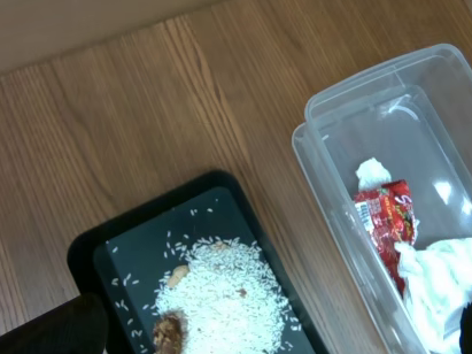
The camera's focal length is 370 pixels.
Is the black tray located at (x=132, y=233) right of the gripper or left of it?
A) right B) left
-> B) left
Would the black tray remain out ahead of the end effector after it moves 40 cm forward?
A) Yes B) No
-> B) No
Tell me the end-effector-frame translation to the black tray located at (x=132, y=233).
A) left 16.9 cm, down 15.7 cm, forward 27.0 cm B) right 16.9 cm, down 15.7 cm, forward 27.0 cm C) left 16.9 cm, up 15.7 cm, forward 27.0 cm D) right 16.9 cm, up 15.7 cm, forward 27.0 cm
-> A) left 16.9 cm, down 15.7 cm, forward 27.0 cm
